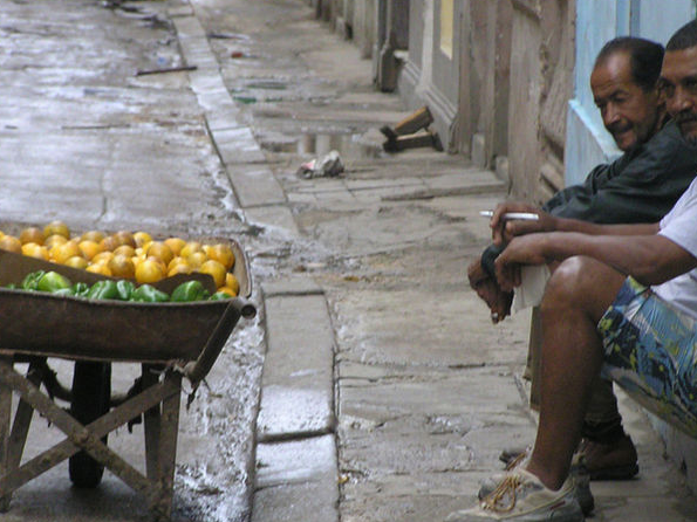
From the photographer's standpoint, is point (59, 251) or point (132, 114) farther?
point (132, 114)

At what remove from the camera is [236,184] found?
1942 cm

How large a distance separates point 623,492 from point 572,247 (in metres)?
1.19

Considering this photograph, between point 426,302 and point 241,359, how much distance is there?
1.49m

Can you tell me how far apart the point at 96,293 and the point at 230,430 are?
2500mm

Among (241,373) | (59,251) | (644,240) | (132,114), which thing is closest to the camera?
(644,240)

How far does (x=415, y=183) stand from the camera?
63.2ft

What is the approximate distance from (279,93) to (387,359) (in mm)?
15324

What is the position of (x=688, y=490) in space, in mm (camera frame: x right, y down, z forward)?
(987, 669, 8847)

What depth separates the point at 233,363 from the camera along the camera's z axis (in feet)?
40.4

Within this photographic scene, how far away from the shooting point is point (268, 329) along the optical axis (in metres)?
12.9

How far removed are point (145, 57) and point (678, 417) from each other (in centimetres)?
2264

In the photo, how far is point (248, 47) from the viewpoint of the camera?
106 feet

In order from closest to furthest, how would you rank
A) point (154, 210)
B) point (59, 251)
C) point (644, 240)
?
point (644, 240) < point (59, 251) < point (154, 210)

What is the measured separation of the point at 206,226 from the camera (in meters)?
17.1

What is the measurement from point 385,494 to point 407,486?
13 centimetres

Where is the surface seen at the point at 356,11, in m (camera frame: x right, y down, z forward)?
(0.09, -2.63, 32.05)

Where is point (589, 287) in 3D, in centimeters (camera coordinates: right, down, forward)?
(62, 7, 778)

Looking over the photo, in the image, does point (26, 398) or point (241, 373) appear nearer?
point (26, 398)

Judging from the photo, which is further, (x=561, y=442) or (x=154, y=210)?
(x=154, y=210)

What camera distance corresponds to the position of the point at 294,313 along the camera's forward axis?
13345mm

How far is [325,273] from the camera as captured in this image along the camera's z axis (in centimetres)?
1498

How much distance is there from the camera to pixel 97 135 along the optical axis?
73.5 ft
